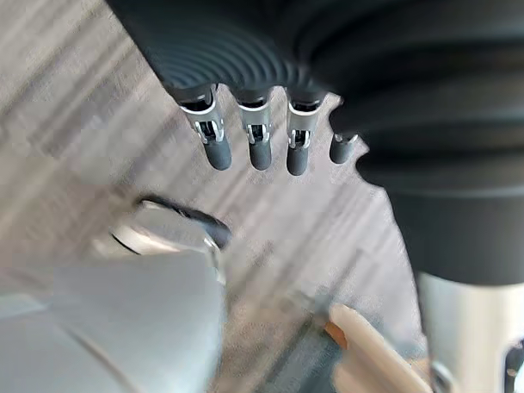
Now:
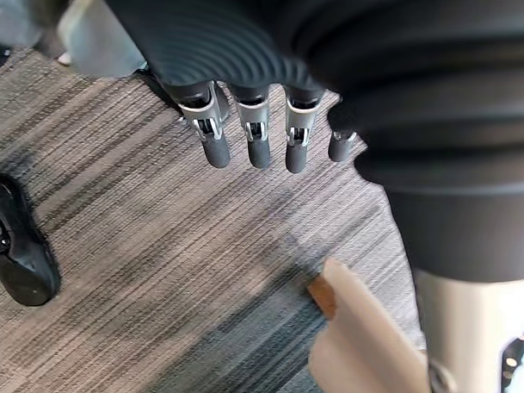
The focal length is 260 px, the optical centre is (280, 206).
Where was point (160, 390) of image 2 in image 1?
out of view
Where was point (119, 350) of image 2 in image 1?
out of view
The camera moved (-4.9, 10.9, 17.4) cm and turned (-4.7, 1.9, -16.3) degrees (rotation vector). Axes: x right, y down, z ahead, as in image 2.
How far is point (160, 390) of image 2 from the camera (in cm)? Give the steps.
Same point in image 1: out of view, so can't triangulate
Depth by eye ≈ 47.4 cm
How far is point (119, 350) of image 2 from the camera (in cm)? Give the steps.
Same point in image 1: out of view, so can't triangulate
Depth by eye ≈ 44.6 cm
